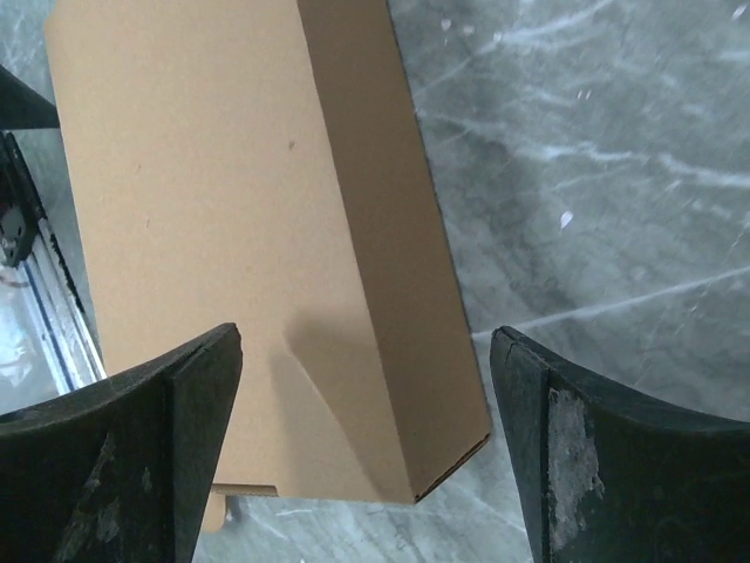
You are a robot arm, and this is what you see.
Is the cardboard at pixel (x=251, y=181) left or right of the robot hand?
=> left
After going 0.11 meters forward, am I still short of the cardboard at pixel (x=251, y=181)?
=> no
